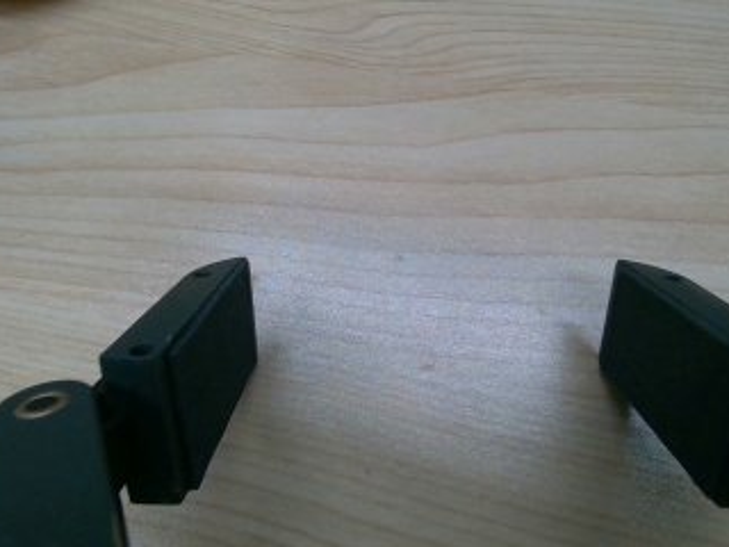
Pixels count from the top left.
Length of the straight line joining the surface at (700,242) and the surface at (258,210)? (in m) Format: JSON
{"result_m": 0.104}

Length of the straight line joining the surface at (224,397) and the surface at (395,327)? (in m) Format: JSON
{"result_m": 0.039}

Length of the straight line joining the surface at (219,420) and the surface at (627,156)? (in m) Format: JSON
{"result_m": 0.114}

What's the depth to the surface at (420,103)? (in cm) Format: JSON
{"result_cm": 13.5}

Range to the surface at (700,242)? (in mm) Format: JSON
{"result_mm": 111}

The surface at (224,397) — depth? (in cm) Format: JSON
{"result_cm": 7.8}

